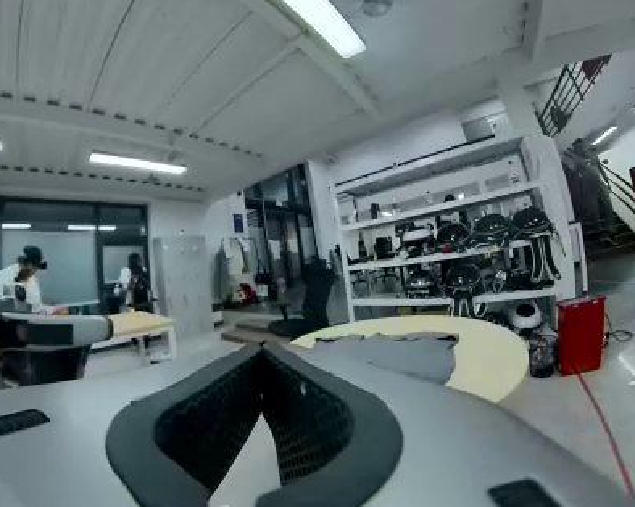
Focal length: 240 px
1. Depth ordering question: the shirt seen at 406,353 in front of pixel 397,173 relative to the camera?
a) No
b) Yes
b)
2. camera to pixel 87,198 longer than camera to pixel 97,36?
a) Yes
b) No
a)
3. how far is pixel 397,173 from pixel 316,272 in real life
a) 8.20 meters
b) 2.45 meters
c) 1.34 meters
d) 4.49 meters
c)
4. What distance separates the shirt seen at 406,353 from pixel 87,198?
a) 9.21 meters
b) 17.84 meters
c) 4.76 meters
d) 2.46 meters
c)
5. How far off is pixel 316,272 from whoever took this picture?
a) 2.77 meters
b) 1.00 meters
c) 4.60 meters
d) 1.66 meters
a)
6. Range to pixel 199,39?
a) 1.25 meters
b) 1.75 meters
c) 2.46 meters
a)
